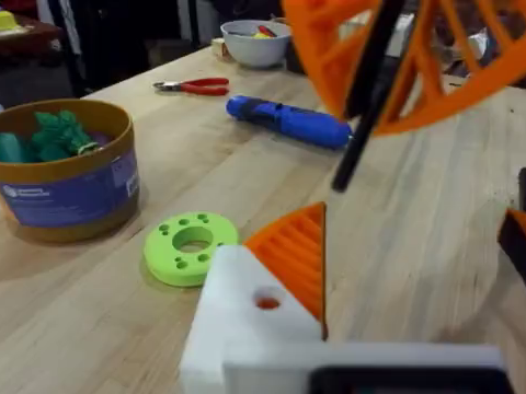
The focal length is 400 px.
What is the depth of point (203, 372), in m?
0.096
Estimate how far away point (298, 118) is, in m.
0.579
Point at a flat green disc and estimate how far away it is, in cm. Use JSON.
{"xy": [191, 246], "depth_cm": 39.8}
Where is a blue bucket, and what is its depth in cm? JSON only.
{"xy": [59, 176], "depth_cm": 34.0}
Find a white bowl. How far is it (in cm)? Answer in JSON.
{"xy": [256, 38], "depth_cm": 78.3}
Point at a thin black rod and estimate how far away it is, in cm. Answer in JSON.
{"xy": [353, 155], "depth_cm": 12.7}
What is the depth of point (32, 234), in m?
0.388
